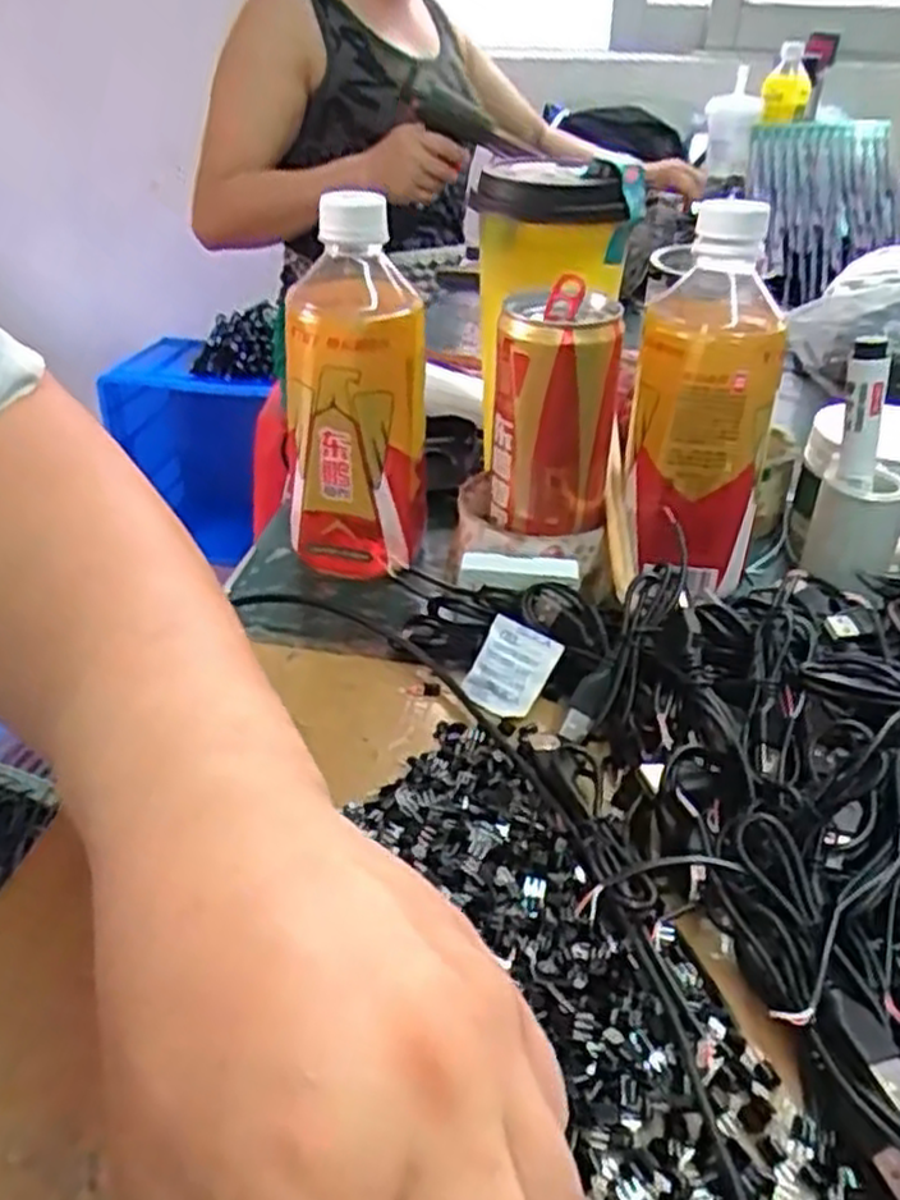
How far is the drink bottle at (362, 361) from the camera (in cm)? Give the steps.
Edges: (355, 190), (353, 579)
Real size: about 19.6 cm
Size in the image = sqrt((355 - 353)^2 + (579 - 190)^2) = 389 px
Focal length: about 920 px
Distance = focal length * real size / size in the image = 920 * 19.6 / 389 = 46.4 cm
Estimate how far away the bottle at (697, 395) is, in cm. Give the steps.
Edges: (742, 198), (692, 587)
Real size: about 18.6 cm
Size in the image = sqrt((742 - 692)^2 + (587 - 198)^2) = 392 px
Distance = focal length * real size / size in the image = 920 * 18.6 / 392 = 43.7 cm
